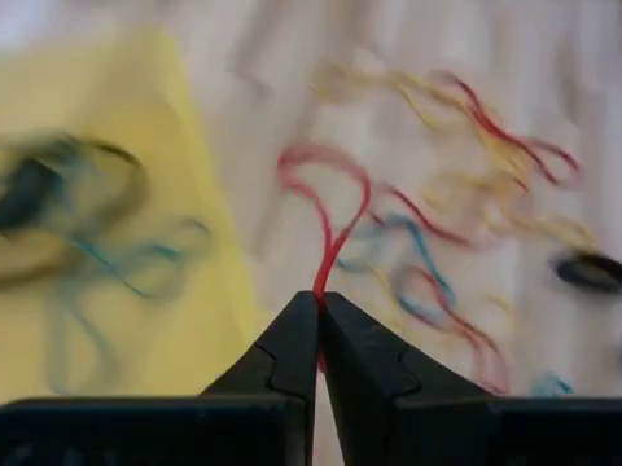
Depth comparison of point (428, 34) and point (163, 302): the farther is point (428, 34).
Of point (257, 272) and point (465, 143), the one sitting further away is point (465, 143).
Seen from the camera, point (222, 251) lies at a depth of 29 cm.
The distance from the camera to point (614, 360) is 30 cm.
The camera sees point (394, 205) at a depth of 33 cm.
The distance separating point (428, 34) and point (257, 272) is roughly 29 cm.
